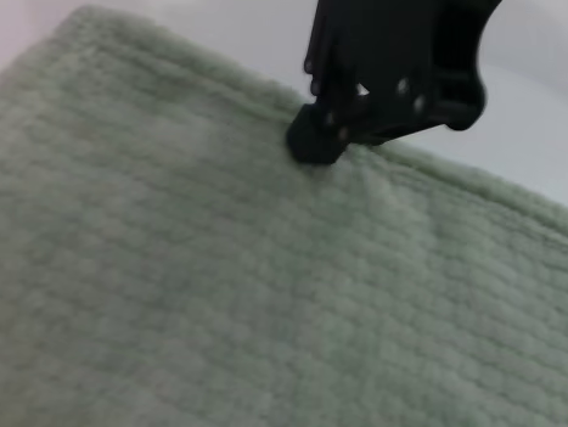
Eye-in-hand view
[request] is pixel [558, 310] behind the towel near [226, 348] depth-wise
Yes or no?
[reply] yes
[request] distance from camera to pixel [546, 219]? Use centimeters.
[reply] approximately 30.6 cm
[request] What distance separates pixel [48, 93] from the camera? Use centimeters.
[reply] approximately 29.2 cm
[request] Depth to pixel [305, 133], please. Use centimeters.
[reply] approximately 27.2 cm
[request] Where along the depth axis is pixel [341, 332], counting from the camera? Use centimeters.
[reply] approximately 25.8 cm
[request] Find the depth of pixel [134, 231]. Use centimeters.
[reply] approximately 26.5 cm
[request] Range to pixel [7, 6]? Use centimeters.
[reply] approximately 32.0 cm
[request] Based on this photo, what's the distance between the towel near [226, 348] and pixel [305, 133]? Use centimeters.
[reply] approximately 8.3 cm
